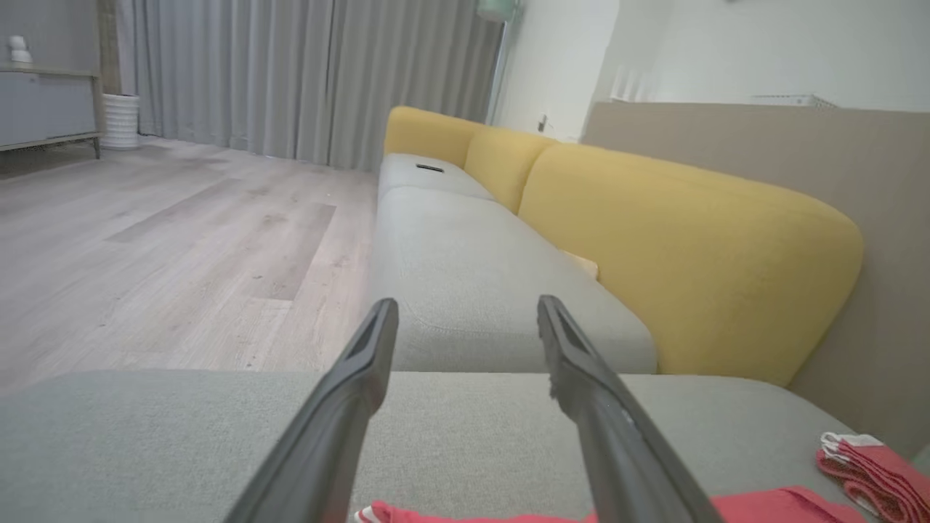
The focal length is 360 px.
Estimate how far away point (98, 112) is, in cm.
201.0
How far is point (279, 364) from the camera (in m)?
0.893
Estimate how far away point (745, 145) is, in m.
0.973
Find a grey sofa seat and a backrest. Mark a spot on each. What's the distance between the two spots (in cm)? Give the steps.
Grey sofa seat: pixel (466, 266), depth ≈ 78.6 cm
Backrest: pixel (728, 255), depth ≈ 67.1 cm
Difference in the image plane ≈ 50.3 cm
Depth difference = 78.6 - 67.1 = 11.5 cm
Distance = √(difference in the image plane² + depth difference²) = √(50.3² + 11.5²) = 51.6 cm
